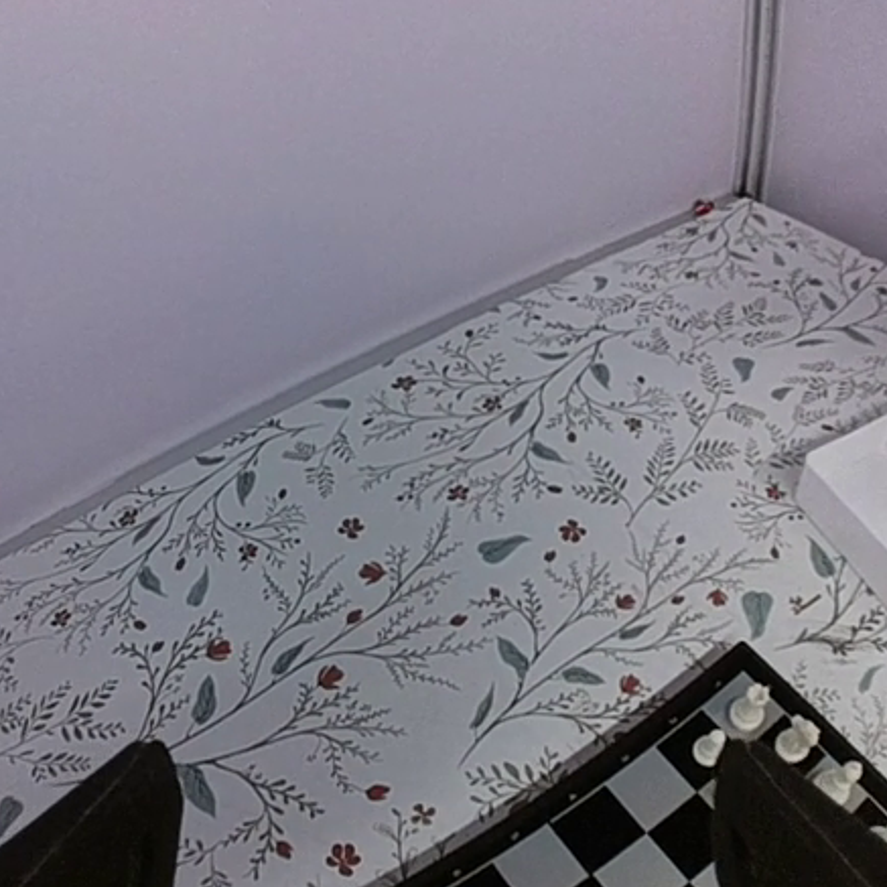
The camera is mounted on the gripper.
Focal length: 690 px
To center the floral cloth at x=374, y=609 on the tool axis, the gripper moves 4.2 centimetres left and 17.7 centimetres down.
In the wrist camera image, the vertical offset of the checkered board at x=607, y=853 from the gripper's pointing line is 19.8 centimetres down.
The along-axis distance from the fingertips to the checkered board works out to 10.0 centimetres.
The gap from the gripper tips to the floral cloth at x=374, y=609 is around 31.4 centimetres.
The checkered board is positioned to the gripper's right.
